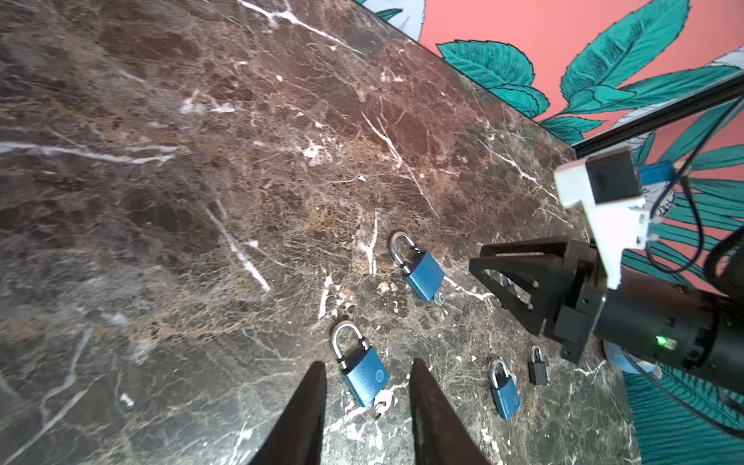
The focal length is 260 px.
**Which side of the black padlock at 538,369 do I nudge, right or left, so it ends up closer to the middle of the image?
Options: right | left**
right

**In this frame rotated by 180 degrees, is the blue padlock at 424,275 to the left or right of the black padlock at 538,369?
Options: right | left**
right

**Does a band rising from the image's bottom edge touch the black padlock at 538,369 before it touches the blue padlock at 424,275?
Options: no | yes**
yes

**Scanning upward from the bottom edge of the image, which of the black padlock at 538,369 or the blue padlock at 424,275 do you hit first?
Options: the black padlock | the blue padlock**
the black padlock

